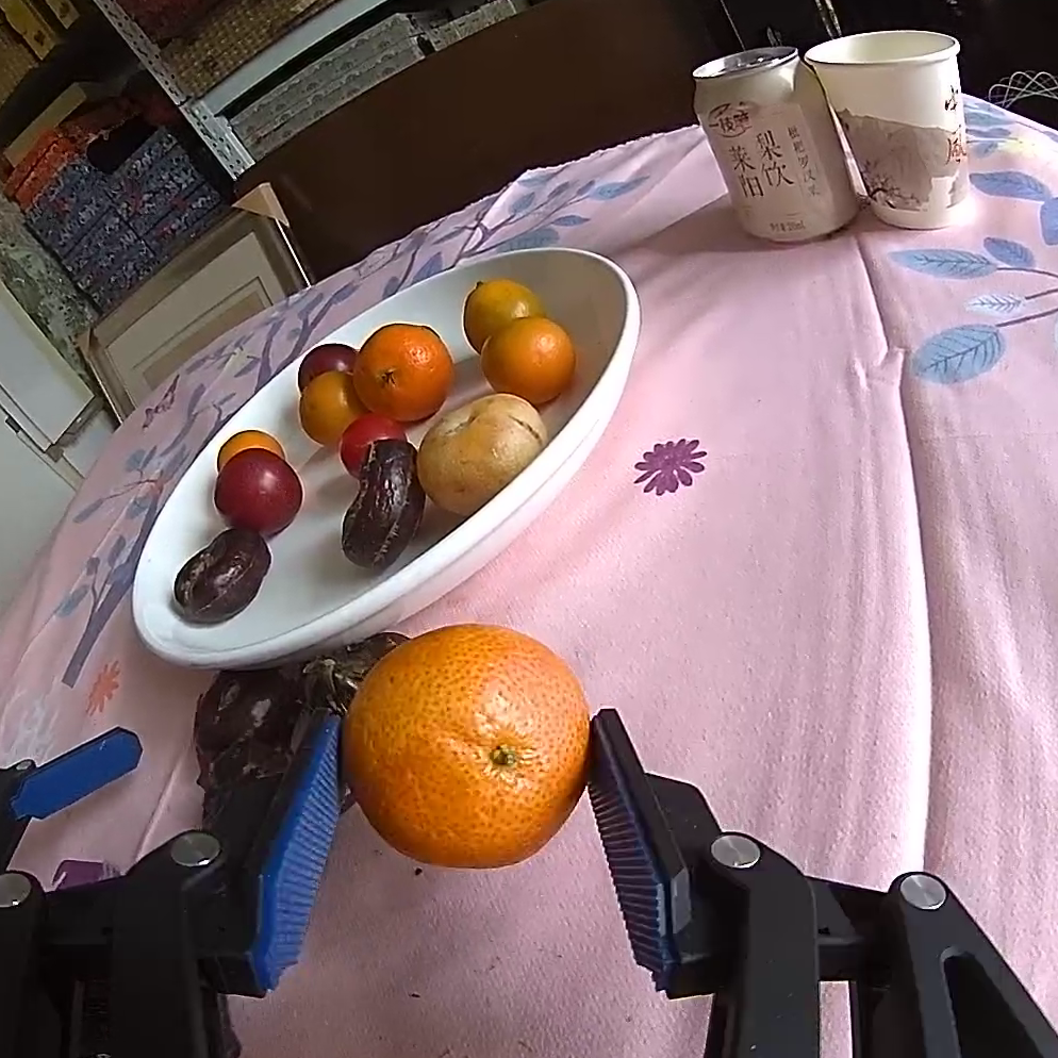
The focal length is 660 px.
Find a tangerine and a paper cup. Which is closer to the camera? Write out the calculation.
Tangerine: pixel (466, 726), depth: about 10.7 cm
Paper cup: pixel (892, 86), depth: about 16.4 cm
Depths: 10.7 < 16.4
Closer to the camera: tangerine
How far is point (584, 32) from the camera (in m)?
0.759
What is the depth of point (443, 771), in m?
0.105
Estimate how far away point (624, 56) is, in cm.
77.4
